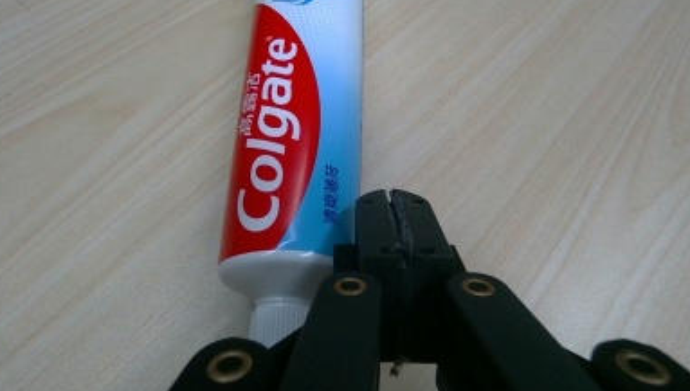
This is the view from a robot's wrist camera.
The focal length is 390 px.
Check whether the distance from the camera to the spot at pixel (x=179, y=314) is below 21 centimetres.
Yes
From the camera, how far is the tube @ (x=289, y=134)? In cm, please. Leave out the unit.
11.7
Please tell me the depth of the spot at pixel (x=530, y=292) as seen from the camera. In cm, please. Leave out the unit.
12.8
